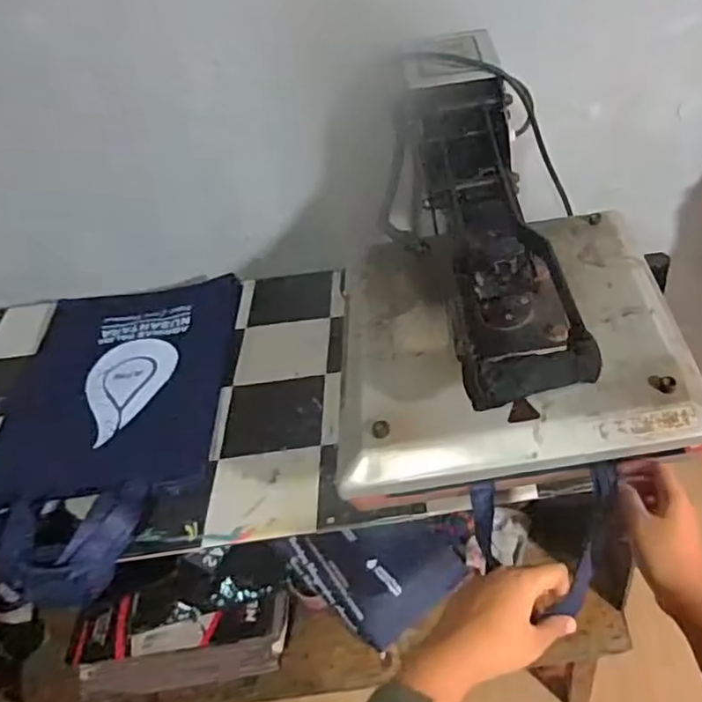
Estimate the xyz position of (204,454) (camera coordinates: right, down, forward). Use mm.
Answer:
(-185, 140, 932)

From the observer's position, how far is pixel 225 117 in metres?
1.167

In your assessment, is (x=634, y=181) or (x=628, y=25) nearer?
(x=628, y=25)

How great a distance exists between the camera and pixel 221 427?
96.3 cm

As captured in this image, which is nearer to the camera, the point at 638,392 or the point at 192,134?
the point at 638,392

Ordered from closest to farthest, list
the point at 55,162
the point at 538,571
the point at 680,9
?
1. the point at 538,571
2. the point at 680,9
3. the point at 55,162

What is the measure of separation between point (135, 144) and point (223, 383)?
0.484m

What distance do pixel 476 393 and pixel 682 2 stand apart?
0.803 meters

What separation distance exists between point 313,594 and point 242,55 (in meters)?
0.917

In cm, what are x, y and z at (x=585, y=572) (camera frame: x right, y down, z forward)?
(20.8, 19.5, 53.0)

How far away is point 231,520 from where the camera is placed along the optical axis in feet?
2.816

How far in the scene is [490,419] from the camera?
61.7 centimetres

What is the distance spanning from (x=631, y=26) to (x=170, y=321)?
91.0 centimetres

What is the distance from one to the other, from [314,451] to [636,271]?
1.600ft

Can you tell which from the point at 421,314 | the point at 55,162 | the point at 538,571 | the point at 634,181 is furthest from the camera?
the point at 55,162

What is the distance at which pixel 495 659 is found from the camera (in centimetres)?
48.0

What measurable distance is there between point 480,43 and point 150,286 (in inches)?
30.89

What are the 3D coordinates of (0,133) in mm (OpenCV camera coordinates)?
(-566, -369, 1207)

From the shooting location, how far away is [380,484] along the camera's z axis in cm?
62.4

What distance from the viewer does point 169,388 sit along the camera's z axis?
1.034m

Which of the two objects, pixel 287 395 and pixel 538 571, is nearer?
pixel 538 571

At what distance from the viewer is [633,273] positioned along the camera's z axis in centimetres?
70.9

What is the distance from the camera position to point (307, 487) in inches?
33.73
